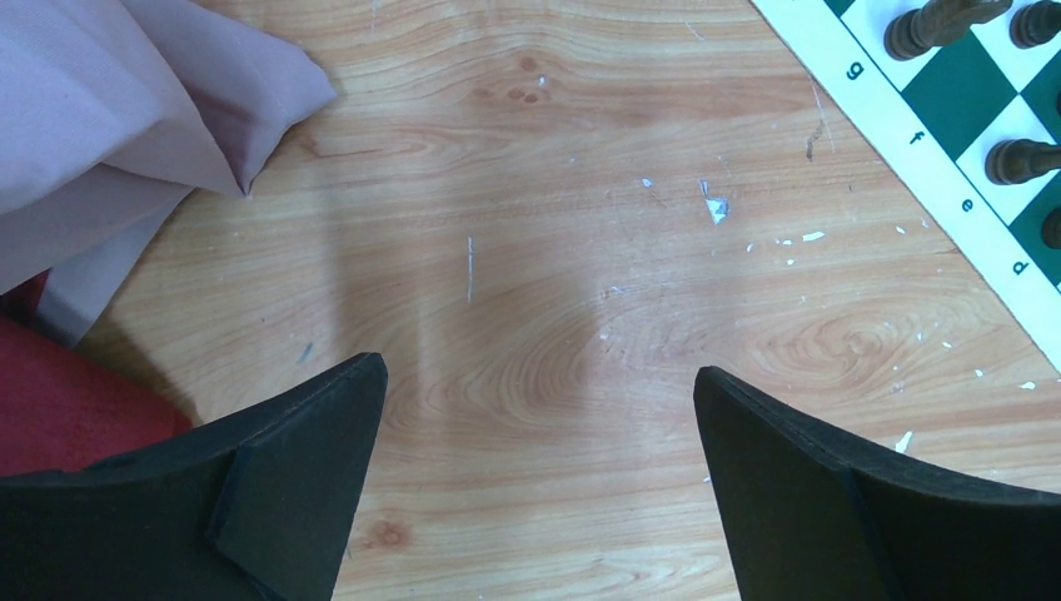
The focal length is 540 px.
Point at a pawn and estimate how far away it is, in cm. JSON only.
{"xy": [1022, 159], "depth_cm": 20.3}
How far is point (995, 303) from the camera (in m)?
0.226
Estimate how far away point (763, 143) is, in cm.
20.2
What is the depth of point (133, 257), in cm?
16.8
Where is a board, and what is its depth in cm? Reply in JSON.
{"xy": [962, 99], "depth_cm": 20.9}
